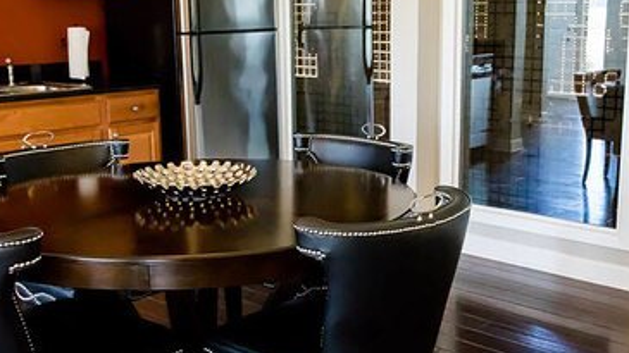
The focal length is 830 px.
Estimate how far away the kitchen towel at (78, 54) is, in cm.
500.4
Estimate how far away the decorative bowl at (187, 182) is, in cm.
253.1
